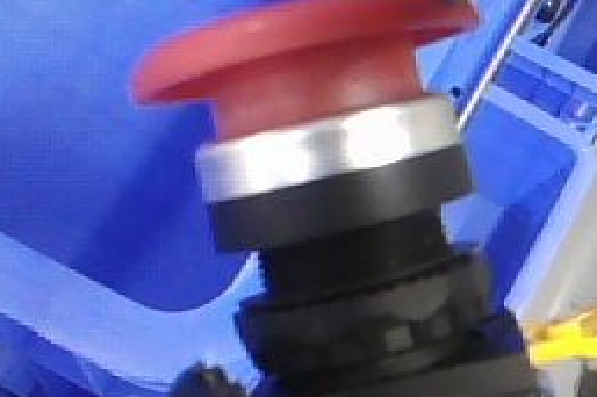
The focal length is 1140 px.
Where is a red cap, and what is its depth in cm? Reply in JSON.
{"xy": [314, 56], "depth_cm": 11.4}
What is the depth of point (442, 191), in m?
0.120
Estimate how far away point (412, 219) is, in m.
0.118
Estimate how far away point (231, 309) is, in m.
0.260
